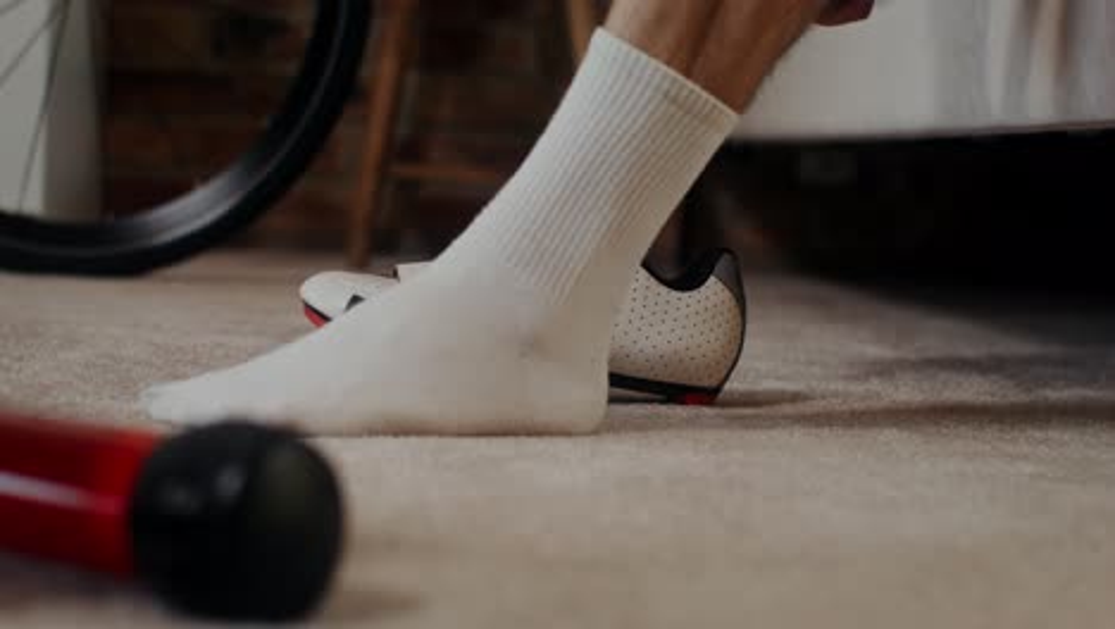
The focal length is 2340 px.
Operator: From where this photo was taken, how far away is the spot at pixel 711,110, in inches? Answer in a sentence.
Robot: The depth is 51.2 in.
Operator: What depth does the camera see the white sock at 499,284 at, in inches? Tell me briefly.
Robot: Estimated at 51.1 in.
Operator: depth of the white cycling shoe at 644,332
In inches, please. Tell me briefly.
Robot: Somewhere near 58.7 in.
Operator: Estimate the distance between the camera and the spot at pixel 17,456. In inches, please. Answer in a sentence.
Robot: The camera is 37.5 in from the spot at pixel 17,456.
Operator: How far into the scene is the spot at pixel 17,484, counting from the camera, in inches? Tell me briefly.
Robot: 37.3 in, roughly.
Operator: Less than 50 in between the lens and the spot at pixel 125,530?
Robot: Yes
